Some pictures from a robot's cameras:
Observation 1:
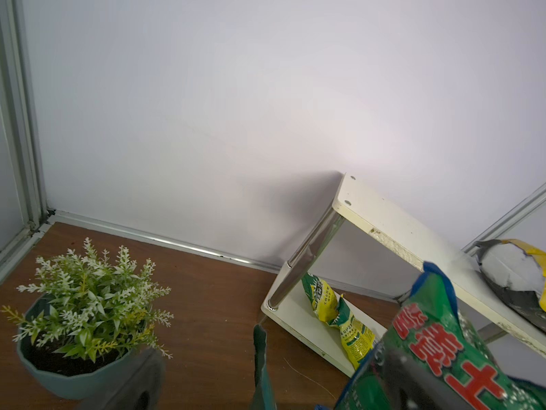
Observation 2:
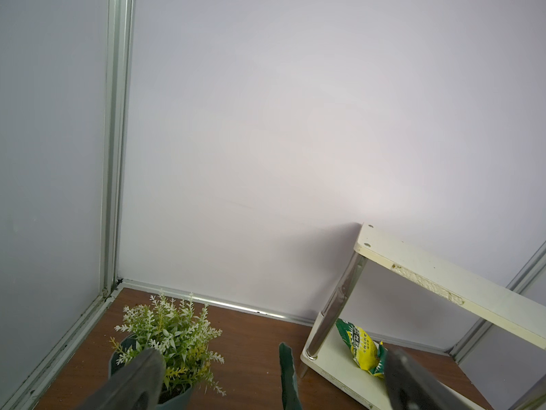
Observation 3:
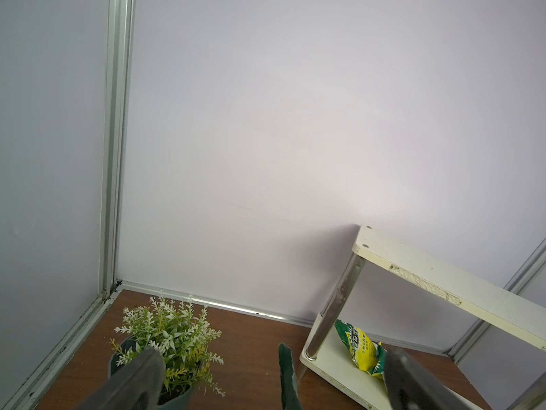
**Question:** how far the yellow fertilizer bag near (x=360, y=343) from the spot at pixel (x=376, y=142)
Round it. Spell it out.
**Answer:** Forty-five centimetres.

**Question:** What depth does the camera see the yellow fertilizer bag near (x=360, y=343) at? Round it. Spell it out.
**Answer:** Fifty-four centimetres.

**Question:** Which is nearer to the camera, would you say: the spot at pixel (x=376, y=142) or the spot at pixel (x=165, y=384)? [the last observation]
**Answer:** The spot at pixel (x=165, y=384).

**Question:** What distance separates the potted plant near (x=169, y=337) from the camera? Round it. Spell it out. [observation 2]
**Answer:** Thirty-one centimetres.

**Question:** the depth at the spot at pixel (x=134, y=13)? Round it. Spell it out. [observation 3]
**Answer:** Forty-five centimetres.

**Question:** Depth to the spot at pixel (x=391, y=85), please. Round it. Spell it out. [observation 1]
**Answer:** Forty-six centimetres.

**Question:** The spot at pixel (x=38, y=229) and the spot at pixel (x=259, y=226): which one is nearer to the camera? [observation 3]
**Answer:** The spot at pixel (x=38, y=229).

